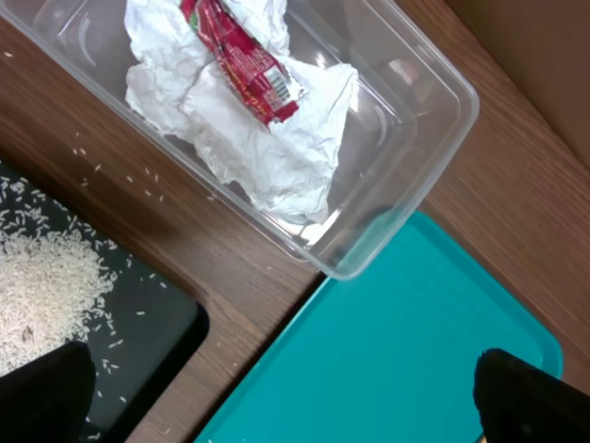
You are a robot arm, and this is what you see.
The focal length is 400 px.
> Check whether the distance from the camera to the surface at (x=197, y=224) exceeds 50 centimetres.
Nope.
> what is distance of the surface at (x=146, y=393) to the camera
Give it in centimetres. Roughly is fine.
Looks like 37 centimetres.
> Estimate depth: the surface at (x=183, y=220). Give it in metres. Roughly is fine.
Approximately 0.37 metres.
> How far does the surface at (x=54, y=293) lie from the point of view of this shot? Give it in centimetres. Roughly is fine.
34 centimetres or so.
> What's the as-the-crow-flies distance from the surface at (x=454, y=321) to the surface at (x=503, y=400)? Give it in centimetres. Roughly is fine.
The distance is about 39 centimetres.
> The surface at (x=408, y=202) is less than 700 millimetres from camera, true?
Yep.
